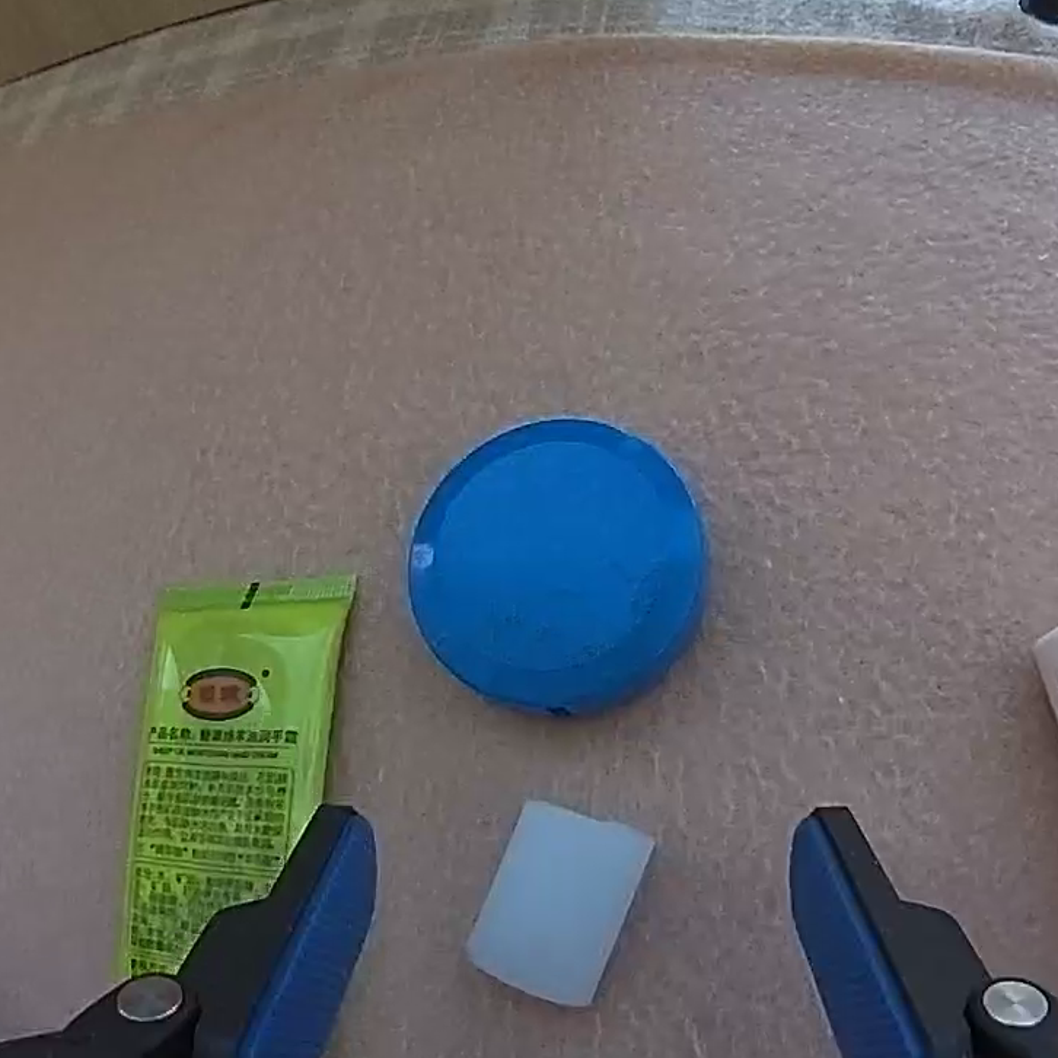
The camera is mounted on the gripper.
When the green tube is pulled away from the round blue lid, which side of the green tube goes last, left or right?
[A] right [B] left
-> A
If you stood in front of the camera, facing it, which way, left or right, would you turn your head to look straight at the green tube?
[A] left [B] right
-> B
